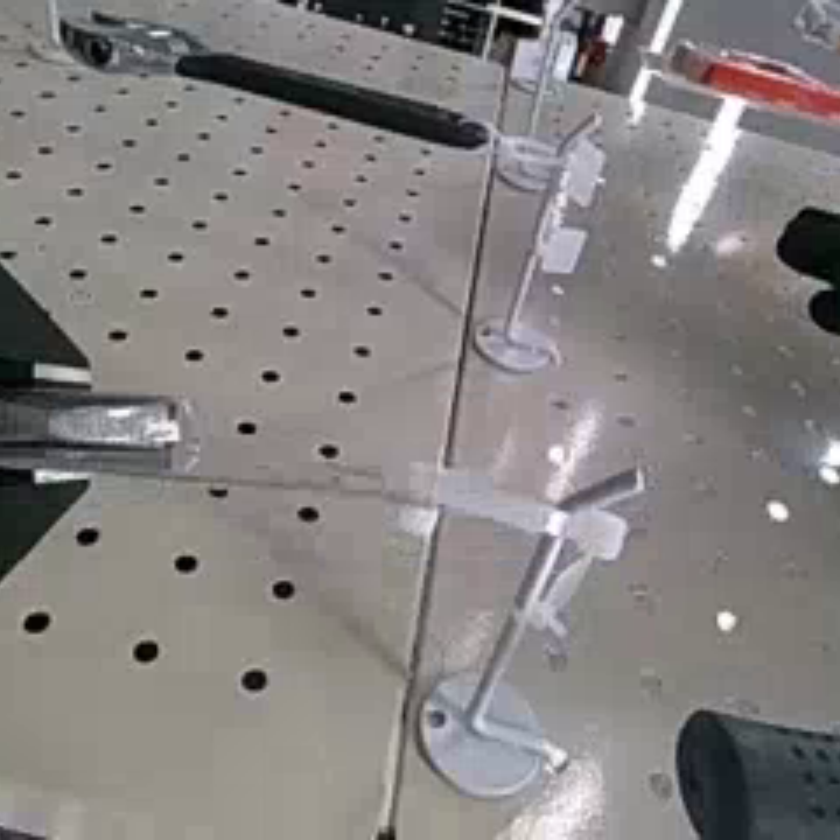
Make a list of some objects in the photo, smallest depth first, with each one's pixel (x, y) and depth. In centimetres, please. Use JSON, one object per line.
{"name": "white metal stand", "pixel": [477, 733], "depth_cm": 19.2}
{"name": "black rubber handle", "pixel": [379, 110], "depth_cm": 25.6}
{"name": "white metal stand", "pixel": [509, 344], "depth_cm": 32.0}
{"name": "white metal stand", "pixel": [50, 50], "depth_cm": 43.8}

